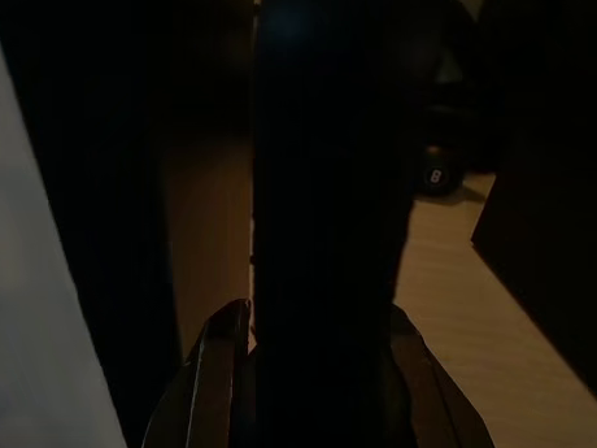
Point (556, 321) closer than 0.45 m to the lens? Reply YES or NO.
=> NO
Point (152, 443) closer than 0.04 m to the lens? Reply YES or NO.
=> NO
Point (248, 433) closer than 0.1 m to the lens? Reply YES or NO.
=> YES
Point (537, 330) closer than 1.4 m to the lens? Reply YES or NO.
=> YES
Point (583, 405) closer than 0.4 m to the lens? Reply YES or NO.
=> NO
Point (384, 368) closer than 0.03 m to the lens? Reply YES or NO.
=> NO
